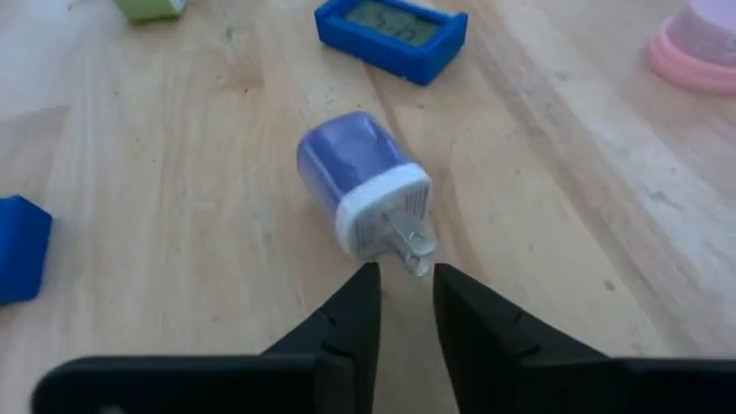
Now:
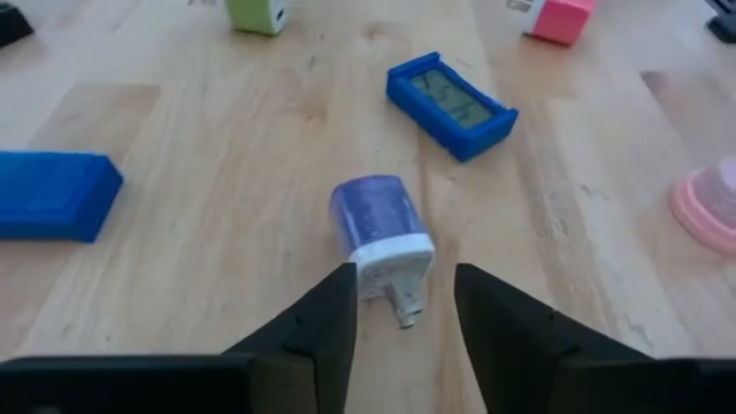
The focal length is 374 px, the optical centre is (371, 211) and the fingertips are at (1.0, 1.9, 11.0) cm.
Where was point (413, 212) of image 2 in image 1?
[392, 141]
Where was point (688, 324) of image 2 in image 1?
[707, 177]
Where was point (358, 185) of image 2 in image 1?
[322, 132]
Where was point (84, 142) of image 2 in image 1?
out of view
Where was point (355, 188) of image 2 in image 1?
[321, 135]
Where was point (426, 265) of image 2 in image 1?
[424, 197]
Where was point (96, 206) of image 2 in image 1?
[26, 254]
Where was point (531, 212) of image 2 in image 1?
[514, 114]
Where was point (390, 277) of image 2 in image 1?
[387, 224]
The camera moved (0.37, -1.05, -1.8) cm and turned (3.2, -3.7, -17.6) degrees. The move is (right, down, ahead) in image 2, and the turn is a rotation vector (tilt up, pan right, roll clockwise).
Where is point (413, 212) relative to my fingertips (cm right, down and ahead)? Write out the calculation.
Match in image 1: (392, 141)
Lens distortion: small
Without the rotation = (392, 141) rotated by (-3.2, 3.7, 17.6) degrees = (433, 175)
Shift in y = 175 - 212 = -37 px
Pixels from centre = 175 - 211 = -36 px
Depth = (focal length * move down - pixels from centre * move ahead) / shift = (374 * (-1.05) - (-36) * (-1.8)) / (-37) = (-392.7 - 64.8) / (-37) = -457.5 / (-37) = 12.4 cm
Right of the camera = (x - centre x) * depth / focal length = (413 - 371) * 12.4 / 374 = 1.4 cm
Down from the camera = (y - centre y) * depth / focal length = (212 - 211) * 12.4 / 374 = 0.0 cm
From the fingertips = (right, down, depth) - fingertips = (1.4, 0.0, 12.4) - (1.0, 1.9, 11.0) = (0.4, -1.9, 1.4) cm
If I closed now, would that point be between the fingertips? no
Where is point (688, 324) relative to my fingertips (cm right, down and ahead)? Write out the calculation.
Match in image 1: (707, 177)
Lens distortion: small
Without the rotation = (707, 177) rotated by (-3.2, 3.7, 17.6) degrees = (746, 310)
Shift in x = 746 - 688 = 58 px
Pixels from centre = 746 - 371 = 375 px
Depth = (focal length * move right - pixels from centre * move ahead) / shift = (374 * 0.37 - 375 * (-1.8)) / 58 = (138.38 - (-675)) / 58 = 813.38 / 58 = 14.0 cm
Right of the camera ~ 12.0 cm
Down from the camera ~ 4.3 cm
From the fingertips = (right, down, depth) - fingertips = (12.0, 4.3, 14.0) - (1.0, 1.9, 11.0) = (11.0, 2.4, 3.0) cm
If I closed now, would that point be between the fingertips? no
